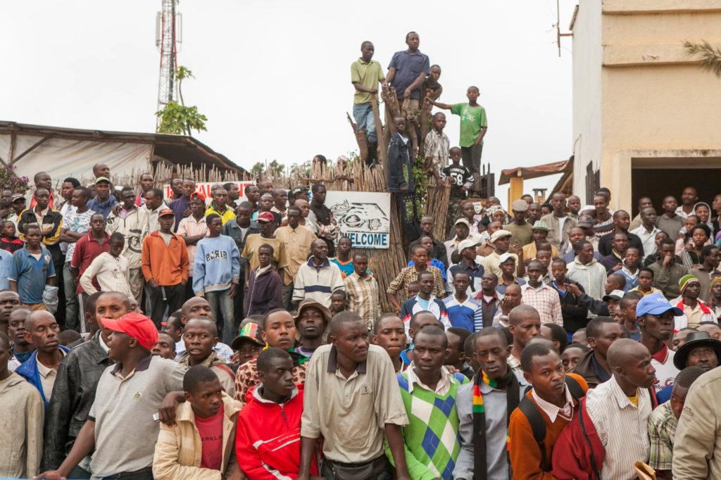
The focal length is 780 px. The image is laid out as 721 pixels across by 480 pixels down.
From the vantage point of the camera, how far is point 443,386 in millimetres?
5070

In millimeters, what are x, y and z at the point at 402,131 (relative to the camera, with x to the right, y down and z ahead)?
(686, -1771, 12719)

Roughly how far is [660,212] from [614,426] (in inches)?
513

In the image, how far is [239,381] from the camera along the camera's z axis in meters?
5.43

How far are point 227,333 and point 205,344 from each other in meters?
4.44

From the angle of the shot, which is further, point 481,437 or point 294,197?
point 294,197

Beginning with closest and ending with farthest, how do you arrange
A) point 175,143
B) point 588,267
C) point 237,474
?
point 237,474, point 588,267, point 175,143

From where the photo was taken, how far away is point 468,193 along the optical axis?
15000 mm

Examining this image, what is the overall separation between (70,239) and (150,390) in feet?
20.9

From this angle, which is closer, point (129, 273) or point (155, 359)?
point (155, 359)

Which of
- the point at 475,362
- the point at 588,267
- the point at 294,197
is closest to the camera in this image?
the point at 475,362

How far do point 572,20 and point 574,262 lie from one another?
10.4 meters

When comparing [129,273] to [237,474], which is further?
[129,273]

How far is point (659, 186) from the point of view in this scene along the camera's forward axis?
16469mm

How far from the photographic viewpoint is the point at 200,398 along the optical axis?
4719 mm

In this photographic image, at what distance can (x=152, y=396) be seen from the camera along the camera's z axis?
16.2ft

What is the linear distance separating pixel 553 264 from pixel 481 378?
4.74 metres

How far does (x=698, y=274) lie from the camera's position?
31.3 ft

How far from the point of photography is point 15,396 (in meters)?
5.25

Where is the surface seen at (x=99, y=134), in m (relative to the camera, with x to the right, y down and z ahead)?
(-5.94, -2.41, 17.69)

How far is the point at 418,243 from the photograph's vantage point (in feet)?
35.9

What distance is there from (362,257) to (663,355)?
509 centimetres

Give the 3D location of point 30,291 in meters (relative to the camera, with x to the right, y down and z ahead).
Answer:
(-4.18, 0.65, 9.84)
